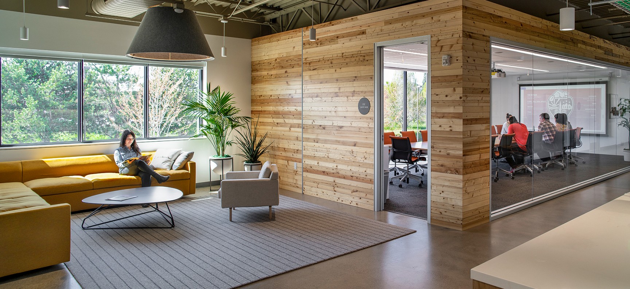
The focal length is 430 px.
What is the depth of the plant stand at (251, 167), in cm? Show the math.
Opposite edges: (243, 166), (262, 166)
Physical span: about 34.3 cm
Span in the image = 262 - 243 = 19 px
Distance from the camera = focal length * physical span / span in the image = 430 * 34.3 / 19 = 776.3 cm
